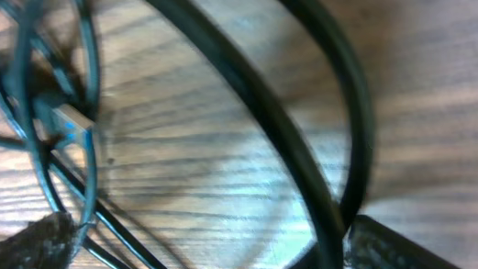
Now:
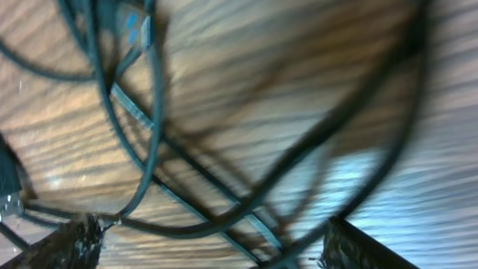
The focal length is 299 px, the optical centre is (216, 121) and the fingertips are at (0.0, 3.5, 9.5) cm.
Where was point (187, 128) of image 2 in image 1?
[123, 206]
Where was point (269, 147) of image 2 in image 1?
[202, 234]
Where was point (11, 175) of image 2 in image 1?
out of view
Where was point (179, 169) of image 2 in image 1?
[113, 237]
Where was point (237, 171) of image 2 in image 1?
[169, 247]
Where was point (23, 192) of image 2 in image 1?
out of view
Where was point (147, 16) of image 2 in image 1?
[86, 126]
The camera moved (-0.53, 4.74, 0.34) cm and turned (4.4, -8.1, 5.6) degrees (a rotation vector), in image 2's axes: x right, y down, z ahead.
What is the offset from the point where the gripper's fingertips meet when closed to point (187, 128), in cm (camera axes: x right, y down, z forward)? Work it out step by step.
In image 1: (123, 206)
Lens distortion: small
With the camera's turn undone = (123, 206) rotated by (-4.4, 8.1, -5.6) degrees = (176, 235)
Parallax in y = 235 - 128 = 107 px
Pixels from centre = 235 - 121 = 114 px
Depth = (focal length · move down - pixels from centre · move ahead) / parallax = (299 · 4.74 - 114 · 0.34) / 107 = (1417.26 - 38.76) / 107 = 1378.5 / 107 = 12.9 cm
Right of the camera = (x - centre x) · depth / focal length = (187 - 216) · 12.9 / 299 = -1.3 cm
Down from the camera = (y - centre y) · depth / focal length = (128 - 121) · 12.9 / 299 = 0.3 cm
Offset = (right, down, depth) - fingertips = (-1.3, 0.3, 12.9) - (0.0, 3.5, 9.5) = (-1.3, -3.2, 3.4) cm
Is that point where the fingertips would close? no
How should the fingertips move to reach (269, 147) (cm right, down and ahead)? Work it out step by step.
In image 1: (202, 234)
Lens distortion: small
With the camera's turn undone = (202, 234) rotated by (-4.4, 8.1, -5.6) degrees = (257, 261)
Parallax in y = 261 - 147 = 114 px
Pixels from centre = 261 - 121 = 140 px
Depth = (focal length · move down - pixels from centre · move ahead) / parallax = (299 · 4.74 - 140 · 0.34) / 114 = (1417.26 - 47.6) / 114 = 1369.66 / 114 = 12.0 cm
Right of the camera = (x - centre x) · depth / focal length = (269 - 216) · 12.0 / 299 = 2.1 cm
Down from the camera = (y - centre y) · depth / focal length = (147 - 121) · 12.0 / 299 = 1.0 cm
Offset = (right, down, depth) - fingertips = (2.1, 1.0, 12.0) - (0.0, 3.5, 9.5) = (2.1, -2.5, 2.5) cm
Is that point where the fingertips would close? no
